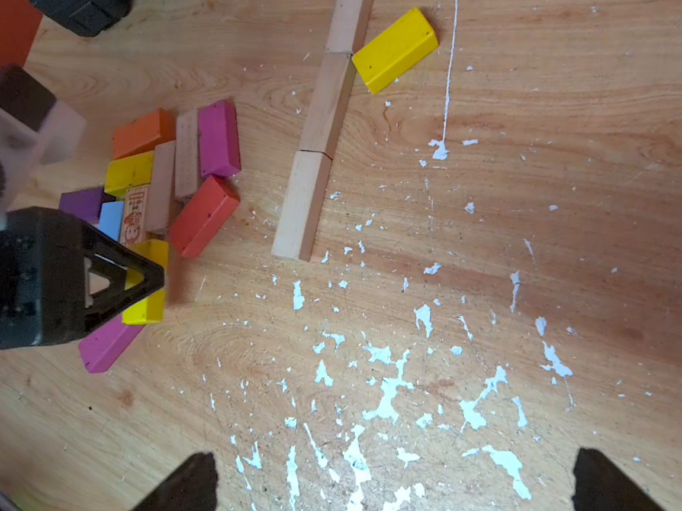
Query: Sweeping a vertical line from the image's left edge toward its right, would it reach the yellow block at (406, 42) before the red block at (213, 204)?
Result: no
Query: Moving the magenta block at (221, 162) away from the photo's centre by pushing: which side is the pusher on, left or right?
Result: right
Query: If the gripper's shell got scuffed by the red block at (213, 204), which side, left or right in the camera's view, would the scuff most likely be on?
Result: left
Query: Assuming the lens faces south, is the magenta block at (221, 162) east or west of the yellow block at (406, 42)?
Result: east
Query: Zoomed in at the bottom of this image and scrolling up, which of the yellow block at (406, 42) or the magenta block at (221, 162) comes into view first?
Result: the magenta block
